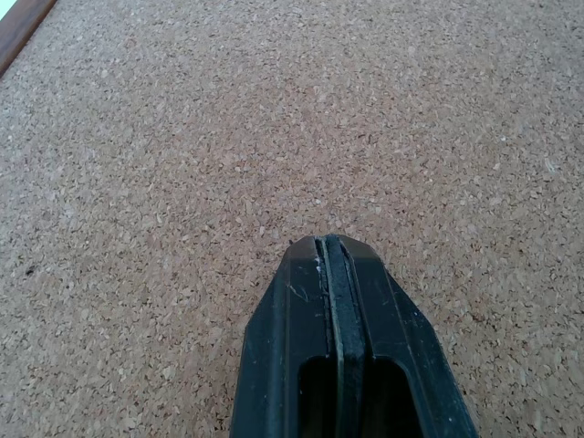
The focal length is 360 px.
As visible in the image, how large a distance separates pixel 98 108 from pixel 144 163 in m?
0.038

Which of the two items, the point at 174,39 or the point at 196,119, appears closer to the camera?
the point at 196,119

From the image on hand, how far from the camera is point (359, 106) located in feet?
0.438

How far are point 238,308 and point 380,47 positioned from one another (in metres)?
0.118

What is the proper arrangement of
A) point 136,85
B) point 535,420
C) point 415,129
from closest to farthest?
point 535,420
point 415,129
point 136,85

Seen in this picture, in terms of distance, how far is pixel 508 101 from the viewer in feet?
0.425

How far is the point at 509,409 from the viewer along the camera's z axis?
3.36 inches

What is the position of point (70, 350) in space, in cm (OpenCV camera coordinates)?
(-6.2, 3.7, 10.0)

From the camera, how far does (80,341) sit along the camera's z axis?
0.101 metres

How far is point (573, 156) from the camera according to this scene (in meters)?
0.117

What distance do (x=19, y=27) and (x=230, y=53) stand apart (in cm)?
10.4

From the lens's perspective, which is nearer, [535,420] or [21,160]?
[535,420]

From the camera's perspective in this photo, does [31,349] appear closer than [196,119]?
Yes

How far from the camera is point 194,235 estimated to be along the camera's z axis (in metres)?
0.113

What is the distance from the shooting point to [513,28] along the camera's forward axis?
14.7cm

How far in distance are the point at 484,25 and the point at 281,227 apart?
125 mm

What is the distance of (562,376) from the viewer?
8.8 centimetres

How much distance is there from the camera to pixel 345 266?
3.13 inches

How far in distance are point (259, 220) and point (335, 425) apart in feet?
0.214

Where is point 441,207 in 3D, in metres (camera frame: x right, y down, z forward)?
(0.046, -0.004, 0.112)

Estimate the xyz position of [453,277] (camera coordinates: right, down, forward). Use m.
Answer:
(0.045, 0.016, 0.101)

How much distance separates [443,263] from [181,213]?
0.270 feet

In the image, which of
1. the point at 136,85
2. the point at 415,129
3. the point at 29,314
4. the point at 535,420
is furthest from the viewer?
the point at 136,85
